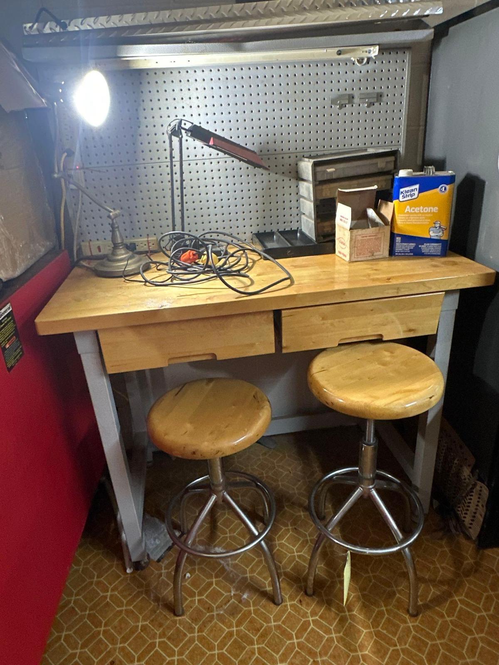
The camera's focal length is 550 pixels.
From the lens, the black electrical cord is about 1.50m away.
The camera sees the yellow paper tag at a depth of 1.36m.
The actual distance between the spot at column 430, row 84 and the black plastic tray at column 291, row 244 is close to 0.65m.
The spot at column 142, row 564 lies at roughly 1.55m from the camera.
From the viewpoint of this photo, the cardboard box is 1.55m away.
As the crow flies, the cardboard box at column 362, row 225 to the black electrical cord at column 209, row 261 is 0.45m.
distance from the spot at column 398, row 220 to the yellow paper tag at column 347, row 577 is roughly 0.93m
